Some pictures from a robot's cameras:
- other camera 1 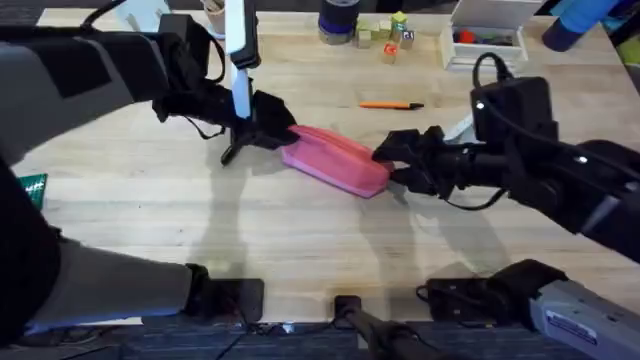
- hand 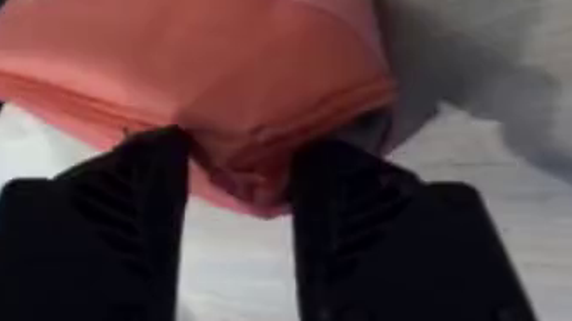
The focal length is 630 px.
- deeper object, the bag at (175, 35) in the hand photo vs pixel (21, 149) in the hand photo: pixel (21, 149) in the hand photo
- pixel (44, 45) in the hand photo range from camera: 0.232 m
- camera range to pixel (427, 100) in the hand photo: 0.238 m
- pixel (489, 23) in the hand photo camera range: 0.205 m
